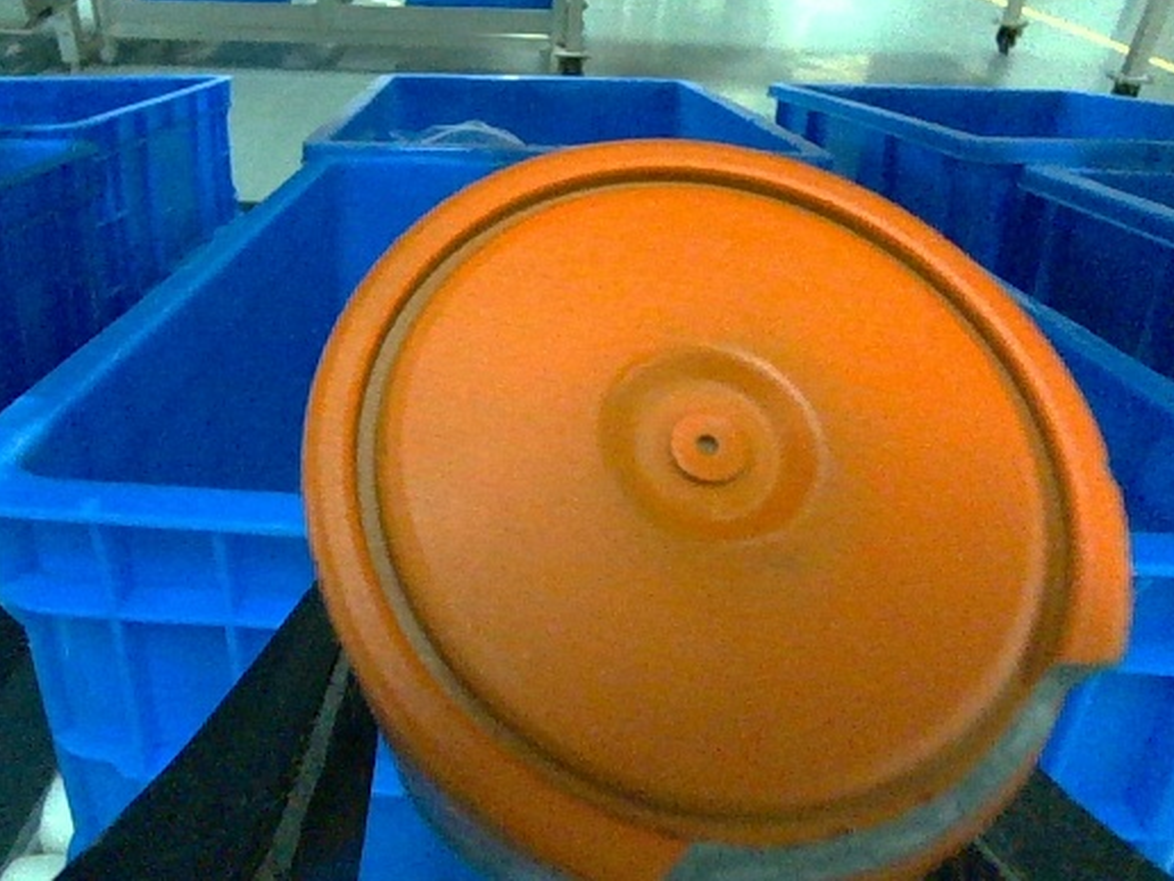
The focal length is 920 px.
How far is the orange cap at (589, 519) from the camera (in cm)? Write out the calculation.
Physical size: about 5.4 cm
Edge pixels: (319, 578), (1086, 411)
Size in pixels = sqrt((1086 - 319)^2 + (578 - 411)^2) = 785 px
Distance from the camera = focal length * physical size / size in pixels = 920 * 5.4 / 785 = 6.3 cm
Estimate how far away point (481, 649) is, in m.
0.06
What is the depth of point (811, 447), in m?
0.06
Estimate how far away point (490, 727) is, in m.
0.06
